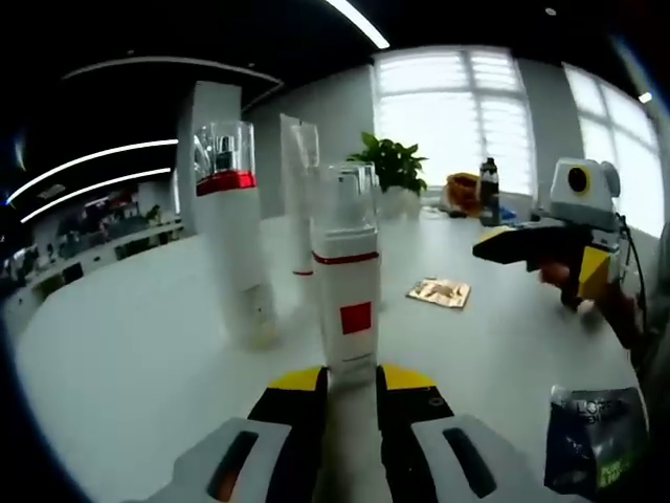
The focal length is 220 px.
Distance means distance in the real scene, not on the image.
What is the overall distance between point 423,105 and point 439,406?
2.566 metres

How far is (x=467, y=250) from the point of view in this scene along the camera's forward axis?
1.281 feet

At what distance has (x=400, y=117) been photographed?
1969 mm

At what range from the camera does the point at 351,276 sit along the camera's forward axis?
0.316ft

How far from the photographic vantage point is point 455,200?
0.953 m

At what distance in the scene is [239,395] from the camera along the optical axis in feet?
0.365

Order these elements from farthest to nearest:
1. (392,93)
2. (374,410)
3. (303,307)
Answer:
(392,93)
(303,307)
(374,410)

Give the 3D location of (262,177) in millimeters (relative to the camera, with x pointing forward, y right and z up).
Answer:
(3173, -1336, 1380)

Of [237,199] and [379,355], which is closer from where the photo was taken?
[237,199]

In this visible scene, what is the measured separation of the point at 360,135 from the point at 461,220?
1970 millimetres

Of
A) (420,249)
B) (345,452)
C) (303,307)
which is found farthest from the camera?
(420,249)

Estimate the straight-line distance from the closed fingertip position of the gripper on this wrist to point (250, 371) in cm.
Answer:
7.0

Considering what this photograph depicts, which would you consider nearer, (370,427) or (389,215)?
(370,427)

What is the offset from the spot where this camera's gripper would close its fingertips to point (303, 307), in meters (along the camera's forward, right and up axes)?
(0.099, -0.042, 0.006)

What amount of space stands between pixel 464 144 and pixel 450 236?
188.7 cm

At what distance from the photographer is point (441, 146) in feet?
6.134

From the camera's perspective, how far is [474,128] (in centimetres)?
162.2

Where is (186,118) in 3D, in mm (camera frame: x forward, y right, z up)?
(1801, -2019, 1842)

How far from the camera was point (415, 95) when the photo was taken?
5.881 ft

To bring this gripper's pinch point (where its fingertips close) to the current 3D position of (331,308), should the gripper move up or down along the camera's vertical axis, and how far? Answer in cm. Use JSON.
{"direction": "up", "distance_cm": 3.0}

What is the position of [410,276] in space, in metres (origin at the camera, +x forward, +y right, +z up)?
(0.291, 0.087, -0.016)

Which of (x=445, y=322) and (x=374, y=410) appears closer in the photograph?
(x=374, y=410)

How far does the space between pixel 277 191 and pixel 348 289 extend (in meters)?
3.346

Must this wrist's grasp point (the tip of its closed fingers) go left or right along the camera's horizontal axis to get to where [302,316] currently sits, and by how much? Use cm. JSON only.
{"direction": "left", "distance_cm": 4.0}

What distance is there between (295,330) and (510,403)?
0.578 feet

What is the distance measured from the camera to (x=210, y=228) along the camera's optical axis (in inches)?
4.89

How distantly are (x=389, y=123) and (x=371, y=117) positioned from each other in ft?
0.744
